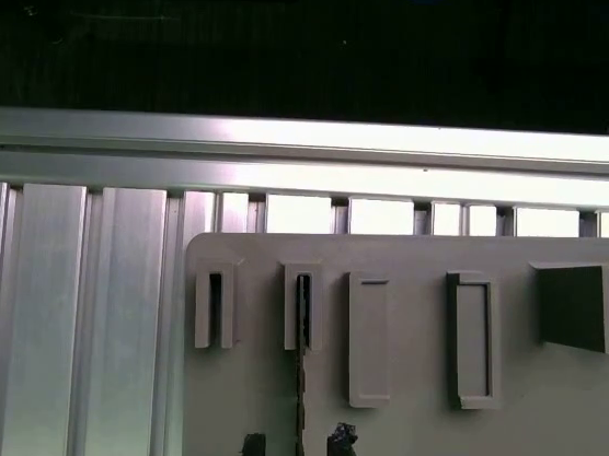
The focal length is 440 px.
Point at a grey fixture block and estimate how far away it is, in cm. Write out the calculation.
Location: (573, 300)
Edge pixels: (572, 265), (572, 346)
Apparent span = 346 - 265 = 81 px
True span ≈ 3.3 cm
Depth = focal length * true span / apparent span = 440 * 3.3 / 81 = 17.9 cm
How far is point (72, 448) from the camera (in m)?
0.201
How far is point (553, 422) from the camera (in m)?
0.195
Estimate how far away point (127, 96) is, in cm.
98.6
